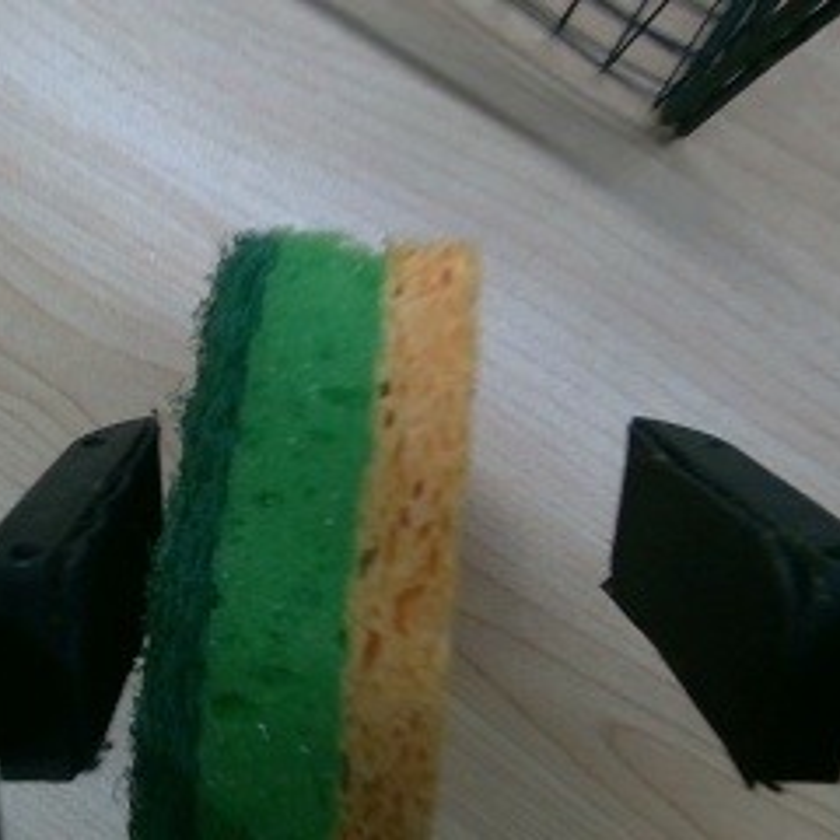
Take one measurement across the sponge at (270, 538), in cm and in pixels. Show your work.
Actual span ≈ 2.5 cm
Edge pixels: (167, 529), (452, 556)
Apparent span = sqrt((452 - 167)^2 + (556 - 529)^2) = 286 px
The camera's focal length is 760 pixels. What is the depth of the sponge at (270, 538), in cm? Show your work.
Distance from the camera = focal length * actual span / apparent span = 760 * 2.5 / 286 = 6.6 cm
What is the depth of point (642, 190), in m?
0.16
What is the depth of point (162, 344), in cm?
16.9
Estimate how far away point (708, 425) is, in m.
0.16
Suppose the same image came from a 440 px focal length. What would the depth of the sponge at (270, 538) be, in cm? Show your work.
Distance from the camera = focal length * actual span / apparent span = 440 * 2.5 / 286 = 3.8 cm
